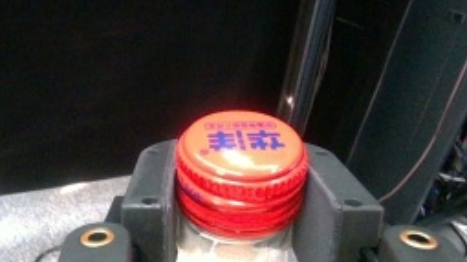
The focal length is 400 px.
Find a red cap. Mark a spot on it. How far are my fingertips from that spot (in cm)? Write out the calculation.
Where the fingertips would meet: at (224, 180), depth ≈ 11.2 cm
Red cap: at (240, 154), depth ≈ 8.7 cm
Ahead = object depth − fingertip depth = 8.7 − 11.2 = -2.5 cm
Right of the fingertips ≈ 0.1 cm
Down from the fingertips ≈ -0.7 cm
Distance = √(ahead² + right² + down²) = √((-2.5)² + 0.1² + (-0.7)²) = 2.6 cm
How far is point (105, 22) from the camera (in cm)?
114.4
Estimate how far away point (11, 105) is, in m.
1.168
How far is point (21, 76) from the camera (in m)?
1.131
